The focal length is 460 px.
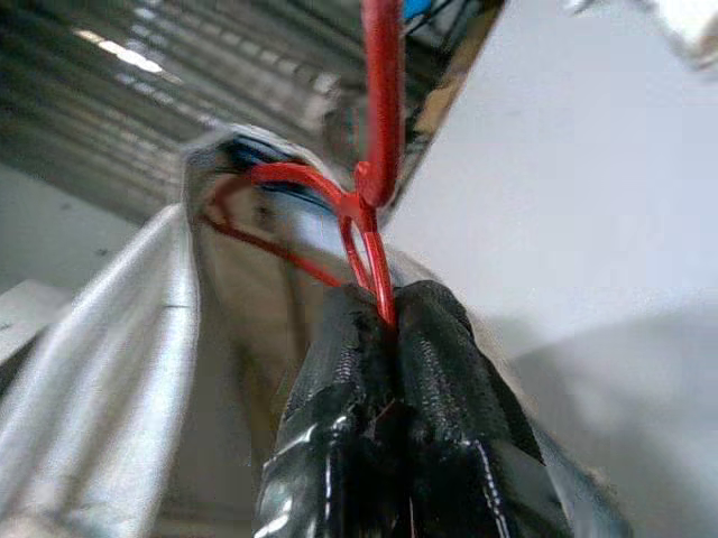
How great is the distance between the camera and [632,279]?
0.934ft

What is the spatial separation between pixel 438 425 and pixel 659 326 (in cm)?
25.1

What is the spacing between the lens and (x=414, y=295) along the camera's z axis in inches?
3.25

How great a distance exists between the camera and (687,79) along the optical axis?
0.309 metres

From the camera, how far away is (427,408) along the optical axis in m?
0.061

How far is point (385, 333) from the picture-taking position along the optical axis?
0.245 ft

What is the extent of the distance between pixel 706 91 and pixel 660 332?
16.5cm

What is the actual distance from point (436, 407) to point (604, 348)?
0.265 m

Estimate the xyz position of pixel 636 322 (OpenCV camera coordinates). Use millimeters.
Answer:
(166, 34, 268)

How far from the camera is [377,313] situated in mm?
79

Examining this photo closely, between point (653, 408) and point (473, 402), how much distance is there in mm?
233

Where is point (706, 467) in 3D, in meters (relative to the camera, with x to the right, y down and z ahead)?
(0.157, 0.092, 0.203)

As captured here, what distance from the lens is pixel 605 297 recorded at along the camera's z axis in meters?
0.299

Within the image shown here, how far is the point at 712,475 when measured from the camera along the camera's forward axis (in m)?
0.200

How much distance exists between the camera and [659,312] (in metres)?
0.257

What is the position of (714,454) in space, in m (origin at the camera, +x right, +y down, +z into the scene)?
(0.160, 0.086, 0.203)
